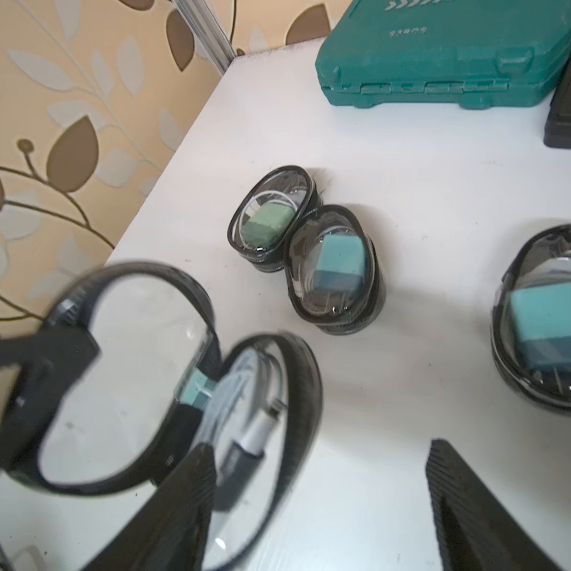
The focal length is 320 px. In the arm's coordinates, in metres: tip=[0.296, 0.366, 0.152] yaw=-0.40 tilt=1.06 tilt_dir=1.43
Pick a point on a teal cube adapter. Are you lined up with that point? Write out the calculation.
Teal cube adapter: at (561, 331)
Where the gripper would land if lowered straight down: (405, 477)
Offset right in the picture ~ 0.099 m
Offset up in the picture ~ 0.063 m
Picture right, in the arm's axes = (cos(yaw), sin(yaw)) = (cos(-0.40), sin(-0.40)) = (0.921, -0.389)
Picture up, in the arm's axes = (-sin(yaw), cos(yaw)) = (0.389, 0.921)
Move = offset right * picture right + offset up * picture up = 0.099 * (0.921, -0.389) + 0.063 * (0.389, 0.921) = (0.116, 0.020) m
Target = tip + move = (0.296, 0.366) + (0.116, 0.020) = (0.412, 0.386) m
Length of the move = sqrt(0.116**2 + 0.020**2) = 0.118 m
Lined up (within 0.02 m)? 0.118 >= 0.02, so no
